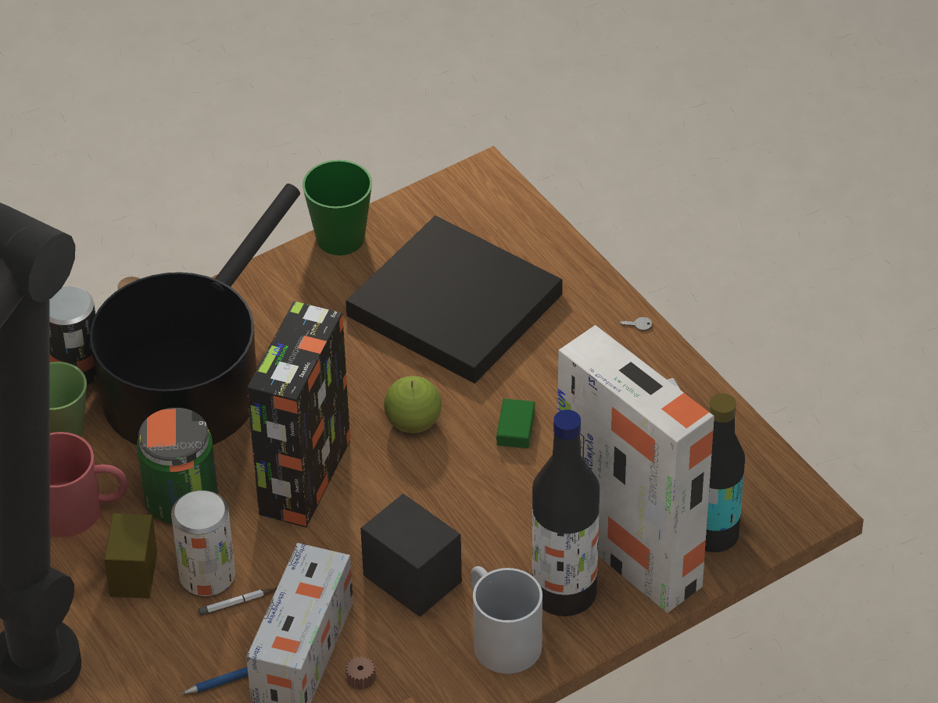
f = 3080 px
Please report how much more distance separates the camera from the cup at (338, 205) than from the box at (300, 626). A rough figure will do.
The cup at (338, 205) is farther by 0.6 m.
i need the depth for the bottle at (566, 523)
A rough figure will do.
About 3.5 m.
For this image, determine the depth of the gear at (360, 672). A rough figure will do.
3.5 m.
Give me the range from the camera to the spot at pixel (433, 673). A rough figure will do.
Close to 3.5 m.
